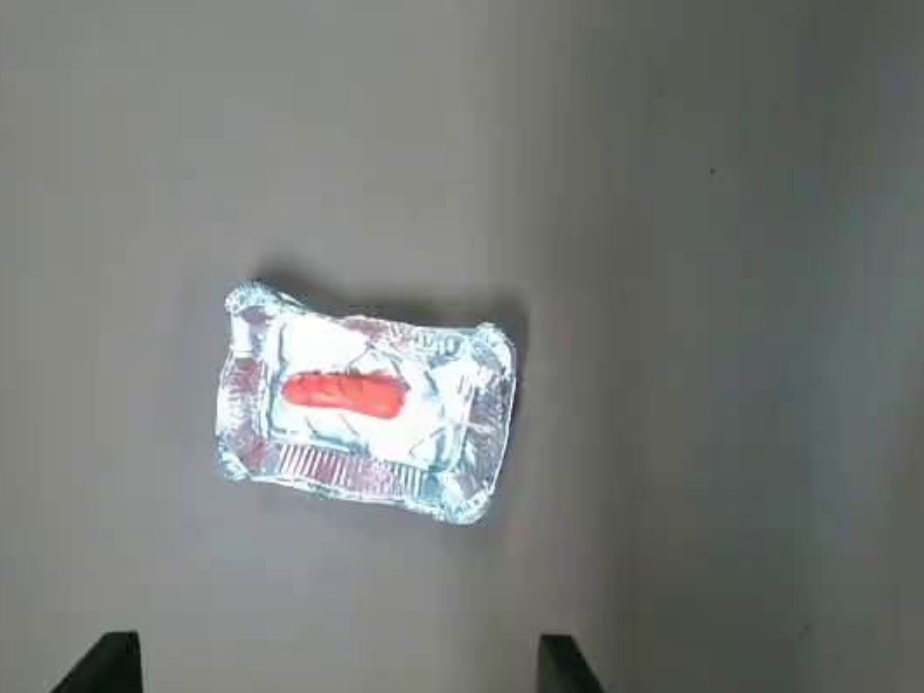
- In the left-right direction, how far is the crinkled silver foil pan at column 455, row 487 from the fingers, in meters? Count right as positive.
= 0.062
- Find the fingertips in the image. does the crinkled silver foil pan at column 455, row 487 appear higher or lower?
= Higher
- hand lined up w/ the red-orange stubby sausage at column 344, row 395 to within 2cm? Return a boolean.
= False
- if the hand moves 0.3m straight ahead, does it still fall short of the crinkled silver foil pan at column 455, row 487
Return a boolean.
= True
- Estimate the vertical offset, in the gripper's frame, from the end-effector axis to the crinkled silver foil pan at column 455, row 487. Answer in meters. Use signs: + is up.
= -0.045
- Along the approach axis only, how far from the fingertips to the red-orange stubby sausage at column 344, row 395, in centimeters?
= 37.8
